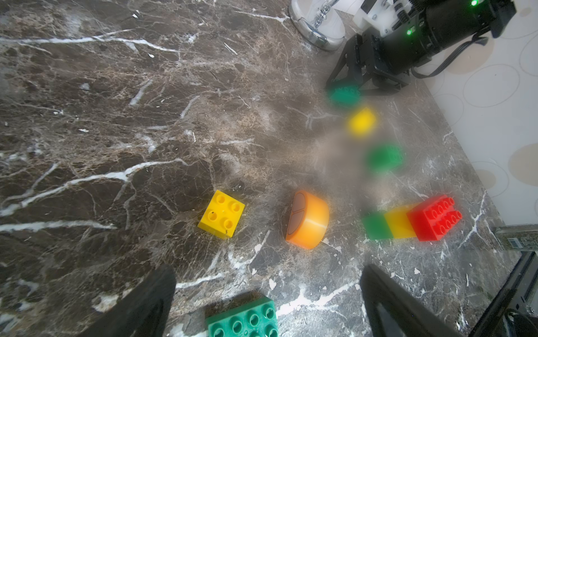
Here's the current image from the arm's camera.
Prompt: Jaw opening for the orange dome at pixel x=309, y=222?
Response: 1.8 inches

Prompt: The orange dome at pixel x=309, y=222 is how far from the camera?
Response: 8.3 inches

